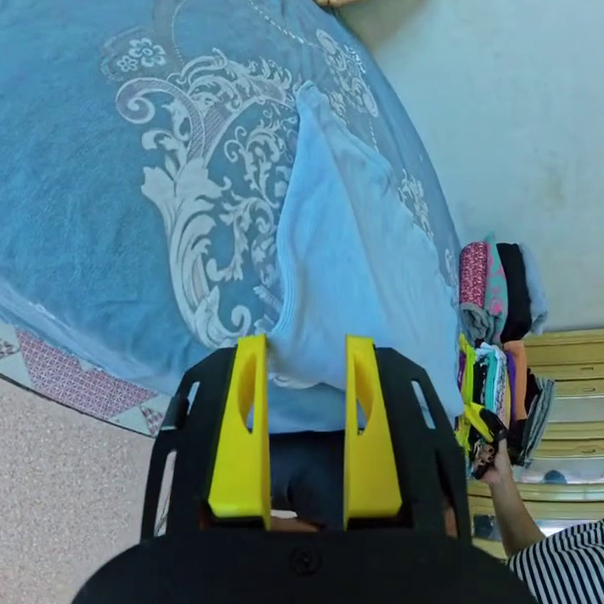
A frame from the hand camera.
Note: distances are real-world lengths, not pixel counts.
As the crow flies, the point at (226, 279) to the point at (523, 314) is 1556 mm.
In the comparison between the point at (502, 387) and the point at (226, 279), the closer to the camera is the point at (226, 279).
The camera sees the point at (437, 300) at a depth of 944 mm.
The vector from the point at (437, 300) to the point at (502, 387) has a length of 632 mm.
